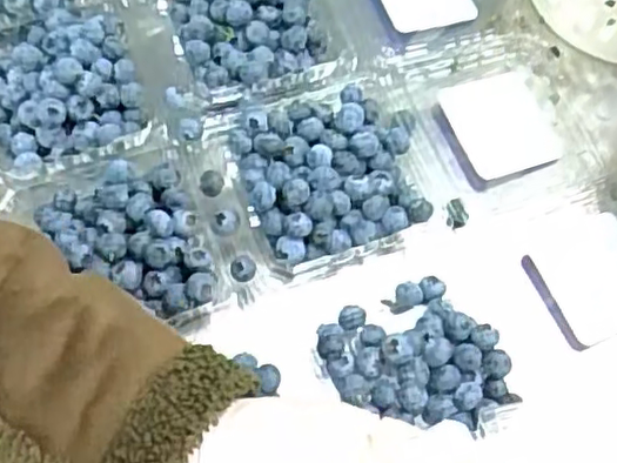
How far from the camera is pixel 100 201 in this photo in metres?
0.45

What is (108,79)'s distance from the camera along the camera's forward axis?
481mm

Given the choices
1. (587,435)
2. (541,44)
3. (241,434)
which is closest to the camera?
(241,434)

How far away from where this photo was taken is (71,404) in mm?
263

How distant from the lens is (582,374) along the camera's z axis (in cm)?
44.0

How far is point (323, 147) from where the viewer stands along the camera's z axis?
0.45 m

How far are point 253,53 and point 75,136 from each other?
0.397ft

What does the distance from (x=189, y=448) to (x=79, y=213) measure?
0.24 meters

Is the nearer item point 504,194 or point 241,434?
point 241,434

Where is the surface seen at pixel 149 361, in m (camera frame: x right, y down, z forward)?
(-0.056, 0.046, 0.272)

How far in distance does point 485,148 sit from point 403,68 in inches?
3.03

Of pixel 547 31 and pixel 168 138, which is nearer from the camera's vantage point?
pixel 168 138

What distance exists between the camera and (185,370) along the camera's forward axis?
269 mm

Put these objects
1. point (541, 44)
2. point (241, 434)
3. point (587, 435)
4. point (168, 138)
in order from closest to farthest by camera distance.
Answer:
point (241, 434) < point (587, 435) < point (168, 138) < point (541, 44)

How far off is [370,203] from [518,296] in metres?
0.11

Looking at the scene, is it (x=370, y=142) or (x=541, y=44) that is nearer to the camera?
(x=370, y=142)

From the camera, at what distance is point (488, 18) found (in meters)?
0.54

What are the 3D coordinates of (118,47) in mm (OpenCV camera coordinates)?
(-120, -116, 488)

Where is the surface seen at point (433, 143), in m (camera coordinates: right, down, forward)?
(0.081, -0.057, 0.490)

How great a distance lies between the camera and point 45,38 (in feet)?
1.62

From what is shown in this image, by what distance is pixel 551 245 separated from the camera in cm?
47.1

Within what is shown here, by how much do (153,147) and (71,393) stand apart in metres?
0.23

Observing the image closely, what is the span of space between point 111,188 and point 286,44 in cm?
14.6
